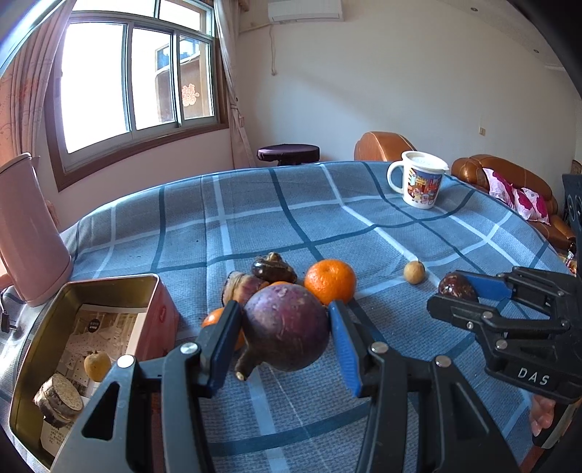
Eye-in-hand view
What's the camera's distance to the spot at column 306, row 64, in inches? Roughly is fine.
70 inches.
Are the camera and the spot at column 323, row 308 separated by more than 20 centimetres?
No.
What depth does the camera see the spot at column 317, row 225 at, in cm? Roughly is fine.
33 centimetres.
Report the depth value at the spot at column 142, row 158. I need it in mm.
1100 millimetres.
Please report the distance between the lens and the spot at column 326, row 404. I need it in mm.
124 millimetres.
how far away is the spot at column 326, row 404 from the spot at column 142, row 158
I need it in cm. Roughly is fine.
150 centimetres.
